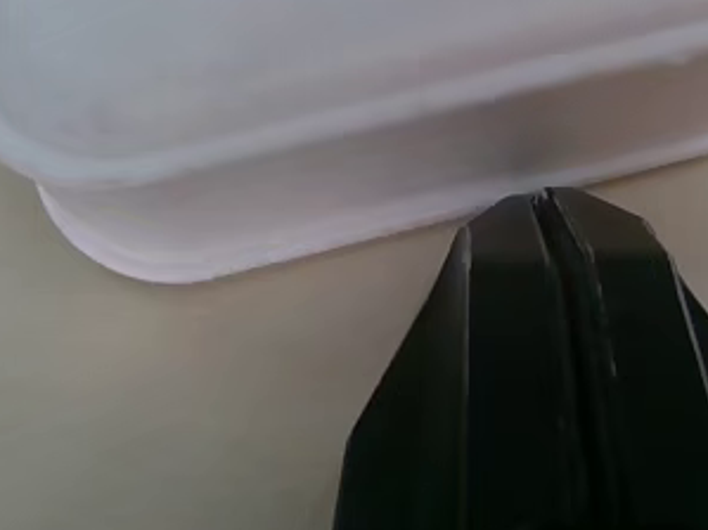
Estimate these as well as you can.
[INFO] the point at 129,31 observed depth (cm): 9
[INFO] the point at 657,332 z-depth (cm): 6
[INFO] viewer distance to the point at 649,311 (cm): 7
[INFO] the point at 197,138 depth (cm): 9
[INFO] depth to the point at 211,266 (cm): 10
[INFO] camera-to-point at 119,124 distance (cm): 9
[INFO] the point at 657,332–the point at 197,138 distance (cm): 4
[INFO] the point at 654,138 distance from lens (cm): 10
